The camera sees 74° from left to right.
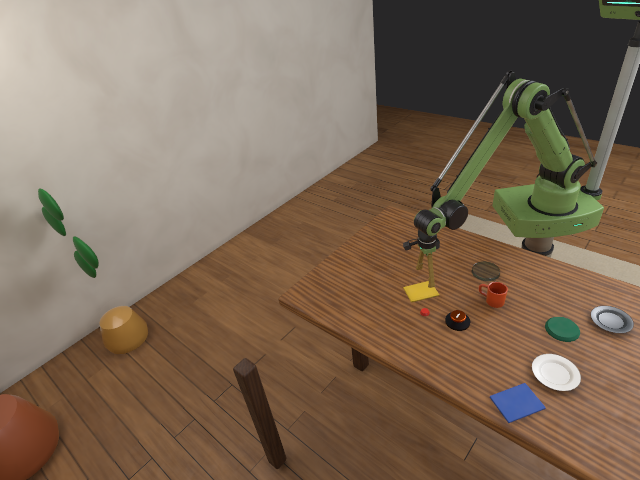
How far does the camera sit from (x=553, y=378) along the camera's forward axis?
4.458 feet

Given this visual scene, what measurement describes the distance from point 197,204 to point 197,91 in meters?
0.807

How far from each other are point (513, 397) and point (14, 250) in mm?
2562

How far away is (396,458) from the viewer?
1.985m

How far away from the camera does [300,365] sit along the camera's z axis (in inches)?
97.10

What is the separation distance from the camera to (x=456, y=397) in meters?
1.351

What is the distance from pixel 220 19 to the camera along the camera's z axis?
285.9 centimetres

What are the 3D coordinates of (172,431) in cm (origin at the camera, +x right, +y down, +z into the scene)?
(-77.0, 100.0, 222.7)

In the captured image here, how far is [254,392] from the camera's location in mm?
1653

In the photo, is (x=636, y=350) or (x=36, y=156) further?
(x=36, y=156)

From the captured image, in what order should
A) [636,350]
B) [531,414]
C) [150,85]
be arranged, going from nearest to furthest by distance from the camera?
1. [531,414]
2. [636,350]
3. [150,85]

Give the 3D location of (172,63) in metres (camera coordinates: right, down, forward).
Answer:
(-0.937, -1.121, 2.708)

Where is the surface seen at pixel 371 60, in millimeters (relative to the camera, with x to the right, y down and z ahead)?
(511, -1779, 4227)

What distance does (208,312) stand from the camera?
2.904 metres

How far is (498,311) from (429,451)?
2.722ft

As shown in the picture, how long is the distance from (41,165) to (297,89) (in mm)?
2030

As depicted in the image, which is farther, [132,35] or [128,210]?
[128,210]

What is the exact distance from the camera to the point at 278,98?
347.1 centimetres

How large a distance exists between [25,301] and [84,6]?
1.683 metres

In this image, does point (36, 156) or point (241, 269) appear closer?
point (36, 156)

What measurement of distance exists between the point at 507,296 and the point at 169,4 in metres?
2.494

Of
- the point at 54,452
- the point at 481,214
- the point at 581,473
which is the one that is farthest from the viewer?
the point at 481,214

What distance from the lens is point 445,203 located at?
1.526 m
